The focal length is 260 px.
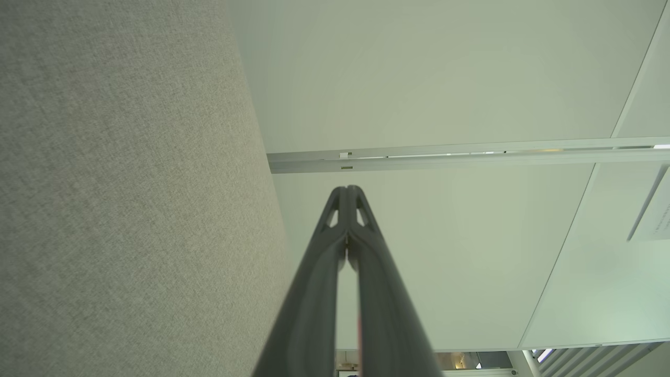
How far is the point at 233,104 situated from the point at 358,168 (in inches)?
18.62

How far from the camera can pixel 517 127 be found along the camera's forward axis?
641mm

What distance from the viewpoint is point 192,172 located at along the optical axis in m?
0.228

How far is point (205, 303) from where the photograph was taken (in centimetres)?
24.1

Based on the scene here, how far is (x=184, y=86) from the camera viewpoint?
8.72 inches

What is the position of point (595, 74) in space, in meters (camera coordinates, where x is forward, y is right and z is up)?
(0.560, 0.611, 0.250)

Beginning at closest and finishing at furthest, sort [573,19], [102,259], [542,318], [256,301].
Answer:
[102,259]
[256,301]
[573,19]
[542,318]

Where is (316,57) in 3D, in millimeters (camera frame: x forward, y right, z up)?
(619, -40, 302)

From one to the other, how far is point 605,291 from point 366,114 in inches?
41.18

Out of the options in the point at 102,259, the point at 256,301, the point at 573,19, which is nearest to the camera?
the point at 102,259

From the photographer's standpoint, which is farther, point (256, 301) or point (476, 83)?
point (476, 83)

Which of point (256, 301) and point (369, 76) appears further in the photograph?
point (369, 76)

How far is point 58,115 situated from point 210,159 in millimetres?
132

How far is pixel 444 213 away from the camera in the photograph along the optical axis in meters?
0.766

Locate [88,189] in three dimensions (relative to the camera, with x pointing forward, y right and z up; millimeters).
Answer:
(142, -141, -5)

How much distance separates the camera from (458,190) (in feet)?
2.384

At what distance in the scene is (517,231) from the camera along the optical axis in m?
0.765

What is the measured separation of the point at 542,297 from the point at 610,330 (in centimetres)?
42.6

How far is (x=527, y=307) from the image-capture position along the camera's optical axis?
35.12 inches

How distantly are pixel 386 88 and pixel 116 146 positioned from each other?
1.935 feet

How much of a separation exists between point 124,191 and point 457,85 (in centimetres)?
67.2

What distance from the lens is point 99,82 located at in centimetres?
14.8

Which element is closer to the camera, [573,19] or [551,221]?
[573,19]
